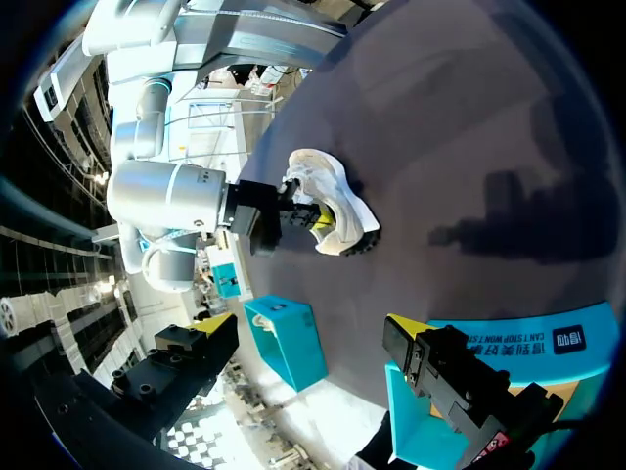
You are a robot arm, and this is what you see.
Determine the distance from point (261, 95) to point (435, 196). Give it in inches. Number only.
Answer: 105.0
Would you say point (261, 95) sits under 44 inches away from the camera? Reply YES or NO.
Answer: NO
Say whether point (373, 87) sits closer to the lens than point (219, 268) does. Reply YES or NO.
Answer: YES
